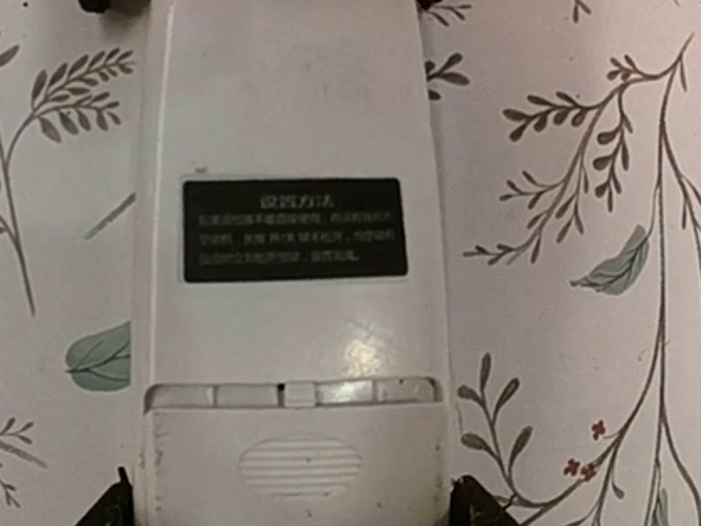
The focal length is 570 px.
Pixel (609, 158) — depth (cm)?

It's 13.2cm away.

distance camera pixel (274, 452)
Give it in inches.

Around 3.4in.

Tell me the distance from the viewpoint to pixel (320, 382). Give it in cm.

About 8.9cm.

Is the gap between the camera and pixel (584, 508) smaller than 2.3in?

No

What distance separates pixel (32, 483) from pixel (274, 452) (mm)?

I'd say 50mm.

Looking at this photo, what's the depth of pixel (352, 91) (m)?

The camera is 0.100m from pixel (352, 91).

